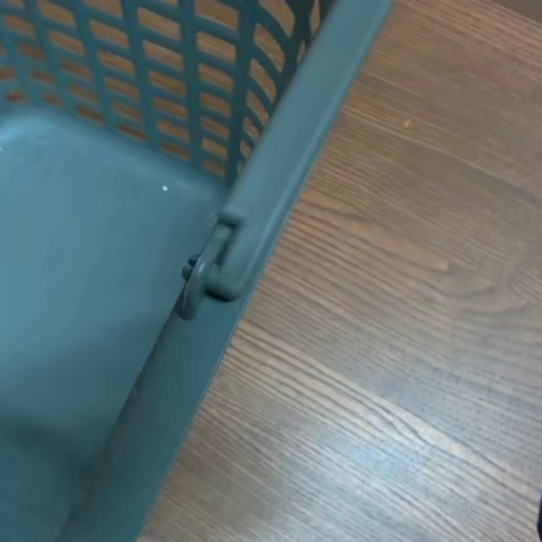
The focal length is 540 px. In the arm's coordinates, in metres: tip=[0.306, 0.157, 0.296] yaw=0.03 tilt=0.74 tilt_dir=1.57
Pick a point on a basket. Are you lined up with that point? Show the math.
Basket: pixel (14, 166)
Where the gripper would land if it went straight down: (238, 464)
Gap right in the image ≈ -0.179 m
Gap up in the image ≈ 0.220 m
Image right, in the arm's axes = (cos(yaw), sin(yaw)) = (cos(0.03), sin(0.03)) = (1.000, 0.030)
Image up, in the arm's axes = (-sin(yaw), cos(yaw)) = (-0.030, 1.000)
Move = gap right * image right + gap up * image up = -0.179 * (1.000, 0.030) + 0.220 * (-0.030, 1.000) = (-0.186, 0.215) m
Target = tip + move = (0.306, 0.157) + (-0.186, 0.215) = (0.120, 0.372) m
Length of the move = sqrt((-0.186)^2 + 0.215^2) = 0.284 m
Lined up (within 0.02 m)? 0.284 >= 0.02, so no
